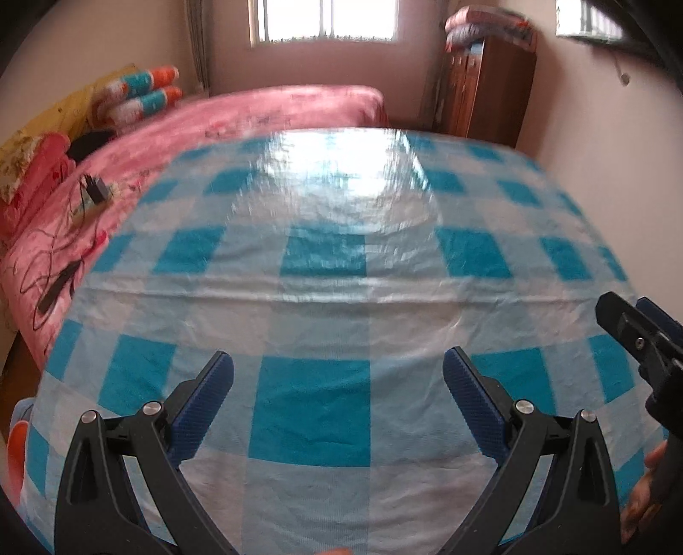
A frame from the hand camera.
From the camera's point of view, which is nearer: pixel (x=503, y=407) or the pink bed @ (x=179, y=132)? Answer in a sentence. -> Pixel (x=503, y=407) is closest.
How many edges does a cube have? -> Twelve edges
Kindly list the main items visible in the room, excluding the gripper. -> Table with checked cover, bed, window, curtains, wooden cabinet, folded fabric, cables
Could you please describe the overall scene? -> The view shows a room in which a table with a blue and white checked cover stands beside a bed with a pink cover. A bright window is set in the far wall, and a brown wooden cabinet with folded fabric on top stands near it. Dark gripper jaws are visible in the foreground.
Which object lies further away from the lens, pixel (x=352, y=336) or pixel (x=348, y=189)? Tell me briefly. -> Pixel (x=348, y=189), I'd say.
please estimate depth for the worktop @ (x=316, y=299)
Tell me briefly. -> Approximately 6.1 inches.
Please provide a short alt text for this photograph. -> A gripper is held over a table with a checked cover in a bedroom.
